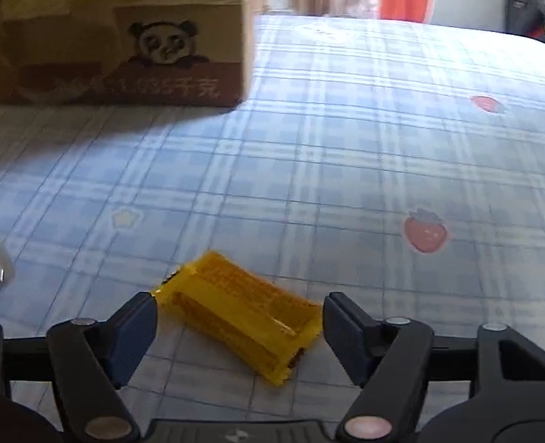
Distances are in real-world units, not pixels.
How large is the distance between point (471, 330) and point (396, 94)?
20.2cm

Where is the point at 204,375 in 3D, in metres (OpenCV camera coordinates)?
(-0.027, 0.065, 0.176)

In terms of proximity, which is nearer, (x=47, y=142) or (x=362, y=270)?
(x=362, y=270)

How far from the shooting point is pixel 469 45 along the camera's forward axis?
406 mm

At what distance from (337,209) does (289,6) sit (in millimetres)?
501

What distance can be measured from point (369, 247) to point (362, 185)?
0.155 feet

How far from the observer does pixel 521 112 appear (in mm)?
316

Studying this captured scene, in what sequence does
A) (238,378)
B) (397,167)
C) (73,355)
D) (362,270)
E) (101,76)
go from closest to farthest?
1. (73,355)
2. (238,378)
3. (362,270)
4. (397,167)
5. (101,76)

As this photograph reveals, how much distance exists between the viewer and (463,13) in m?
1.437

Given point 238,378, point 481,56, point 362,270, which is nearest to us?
point 238,378

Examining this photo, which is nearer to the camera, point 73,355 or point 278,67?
point 73,355

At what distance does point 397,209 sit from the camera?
0.793 ft

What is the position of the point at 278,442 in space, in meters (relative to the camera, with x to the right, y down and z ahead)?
(0.001, 0.031, 0.056)

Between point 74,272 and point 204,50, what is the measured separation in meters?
0.164

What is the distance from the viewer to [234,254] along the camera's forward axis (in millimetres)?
221

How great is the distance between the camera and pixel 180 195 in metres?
0.248

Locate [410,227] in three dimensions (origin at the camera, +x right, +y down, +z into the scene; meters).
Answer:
(0.075, 0.004, 0.233)

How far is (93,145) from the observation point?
28.0cm

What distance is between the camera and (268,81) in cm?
33.7

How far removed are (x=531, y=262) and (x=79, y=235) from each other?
9.80 inches

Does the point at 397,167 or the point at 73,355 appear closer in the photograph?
the point at 73,355

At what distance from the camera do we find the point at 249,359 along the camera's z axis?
17.8 cm

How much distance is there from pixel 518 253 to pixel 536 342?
0.179 feet
